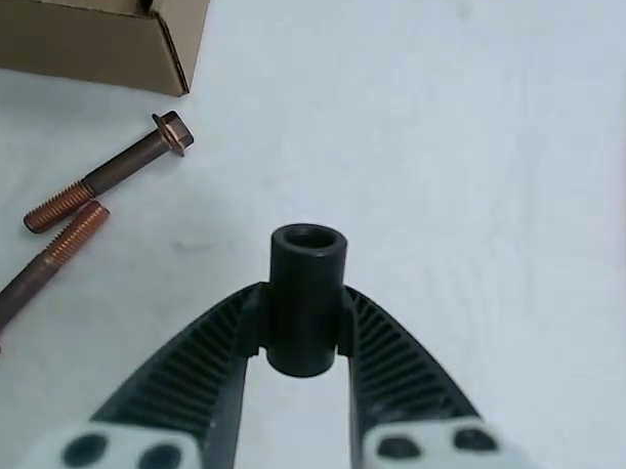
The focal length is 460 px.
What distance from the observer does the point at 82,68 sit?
198 mm

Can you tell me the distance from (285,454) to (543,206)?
0.154 m

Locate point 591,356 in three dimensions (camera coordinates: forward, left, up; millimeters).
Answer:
(195, -118, -52)

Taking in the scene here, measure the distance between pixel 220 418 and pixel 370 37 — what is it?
194mm

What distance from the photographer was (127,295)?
0.189 meters

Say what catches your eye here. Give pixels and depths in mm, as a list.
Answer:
- upright black sleeve (305,283): 118 mm
- box (92,33): 173 mm

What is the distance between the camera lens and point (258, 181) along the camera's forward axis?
0.669 feet

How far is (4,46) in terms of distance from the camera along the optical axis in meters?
0.191

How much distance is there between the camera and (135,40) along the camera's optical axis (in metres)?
0.174

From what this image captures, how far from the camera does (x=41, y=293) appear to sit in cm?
18.8

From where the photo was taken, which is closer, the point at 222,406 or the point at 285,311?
the point at 222,406

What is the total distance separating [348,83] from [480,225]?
89mm

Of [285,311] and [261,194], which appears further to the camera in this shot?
[261,194]

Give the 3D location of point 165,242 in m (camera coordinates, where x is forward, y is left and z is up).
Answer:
(0.195, 0.062, -0.003)

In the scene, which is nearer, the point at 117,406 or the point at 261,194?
the point at 117,406

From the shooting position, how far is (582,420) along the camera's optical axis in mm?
189

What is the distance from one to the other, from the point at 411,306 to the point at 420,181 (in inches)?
2.23

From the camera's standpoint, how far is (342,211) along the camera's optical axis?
20.3 centimetres
